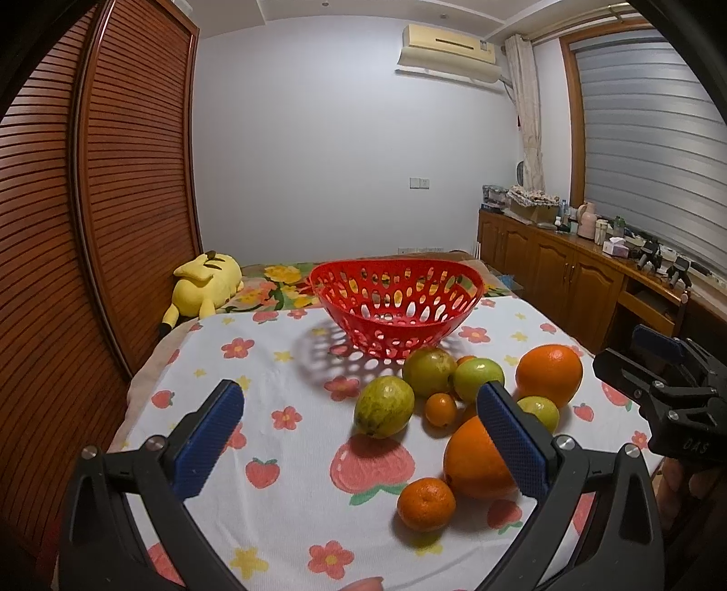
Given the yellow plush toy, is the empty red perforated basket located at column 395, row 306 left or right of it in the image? right
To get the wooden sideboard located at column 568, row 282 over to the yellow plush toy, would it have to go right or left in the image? left
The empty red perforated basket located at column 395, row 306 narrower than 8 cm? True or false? false
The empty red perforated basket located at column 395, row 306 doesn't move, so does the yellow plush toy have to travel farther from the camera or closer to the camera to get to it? closer
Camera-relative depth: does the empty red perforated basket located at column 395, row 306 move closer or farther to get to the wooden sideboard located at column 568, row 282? farther
